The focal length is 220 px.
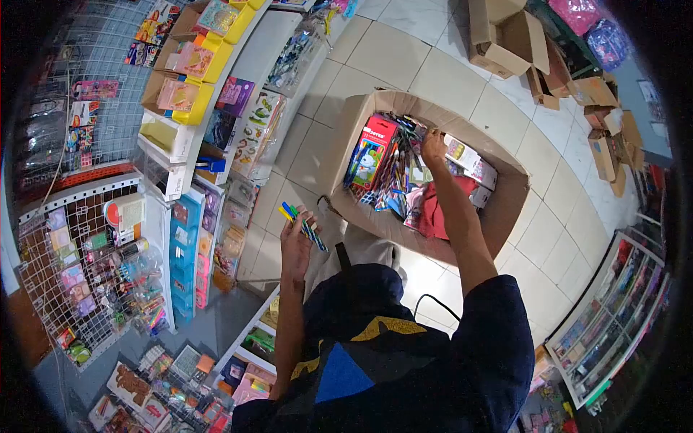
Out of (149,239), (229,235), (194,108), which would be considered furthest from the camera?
(229,235)

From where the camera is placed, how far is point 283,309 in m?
0.42

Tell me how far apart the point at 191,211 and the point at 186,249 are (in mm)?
184

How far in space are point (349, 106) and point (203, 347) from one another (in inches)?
57.43

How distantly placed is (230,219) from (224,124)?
0.68 m

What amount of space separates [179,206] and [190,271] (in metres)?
0.36

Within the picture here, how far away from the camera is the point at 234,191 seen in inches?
48.82

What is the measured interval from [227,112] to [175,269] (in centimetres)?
82.5

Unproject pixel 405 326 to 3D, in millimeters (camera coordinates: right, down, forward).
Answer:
(93, 151, 280)

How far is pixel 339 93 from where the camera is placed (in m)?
1.13

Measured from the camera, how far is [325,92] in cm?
114.8

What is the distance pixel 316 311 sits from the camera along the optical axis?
1.497 ft

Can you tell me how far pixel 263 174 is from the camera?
1.25 m

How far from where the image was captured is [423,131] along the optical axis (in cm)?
62.5

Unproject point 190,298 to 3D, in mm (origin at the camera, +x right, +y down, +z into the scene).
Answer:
(-862, 452, 1019)

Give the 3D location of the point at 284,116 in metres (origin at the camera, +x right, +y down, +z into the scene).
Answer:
(-0.295, -0.558, 1.080)

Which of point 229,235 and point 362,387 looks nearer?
point 362,387

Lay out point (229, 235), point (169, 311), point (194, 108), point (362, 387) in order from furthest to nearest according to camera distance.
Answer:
point (229, 235)
point (169, 311)
point (194, 108)
point (362, 387)

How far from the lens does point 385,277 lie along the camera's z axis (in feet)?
1.57

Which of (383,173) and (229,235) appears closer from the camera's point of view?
(383,173)

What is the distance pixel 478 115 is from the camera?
1031 mm

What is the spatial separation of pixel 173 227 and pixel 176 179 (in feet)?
1.15

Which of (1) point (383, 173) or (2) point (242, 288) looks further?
(2) point (242, 288)
